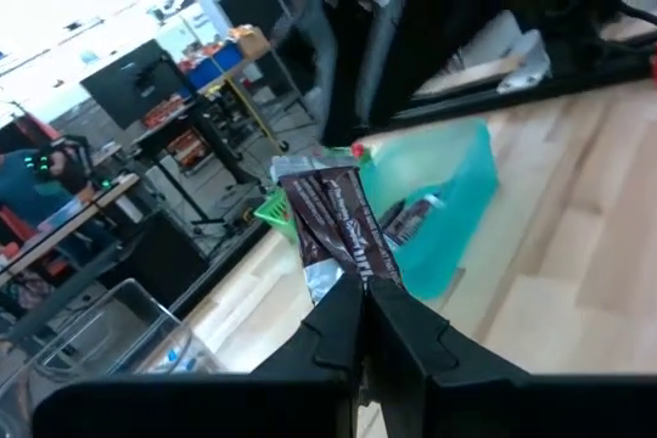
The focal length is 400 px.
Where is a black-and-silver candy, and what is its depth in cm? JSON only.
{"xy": [337, 225], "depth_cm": 12.6}
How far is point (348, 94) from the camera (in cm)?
18.6
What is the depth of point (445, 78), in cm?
70.6
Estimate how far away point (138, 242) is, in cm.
238.1
